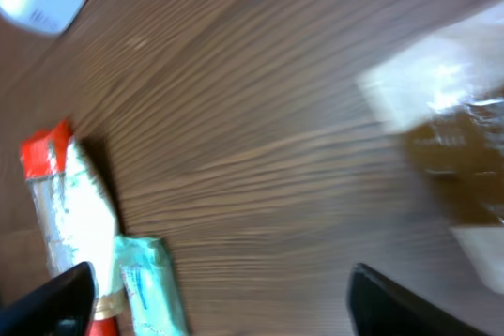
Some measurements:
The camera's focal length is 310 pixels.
Prompt: Tell the distance of the fingers tips to the green packet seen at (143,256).
[A] 25 centimeters
[B] 68 centimeters
[C] 41 centimeters
[D] 15 centimeters
Response: [A] 25 centimeters

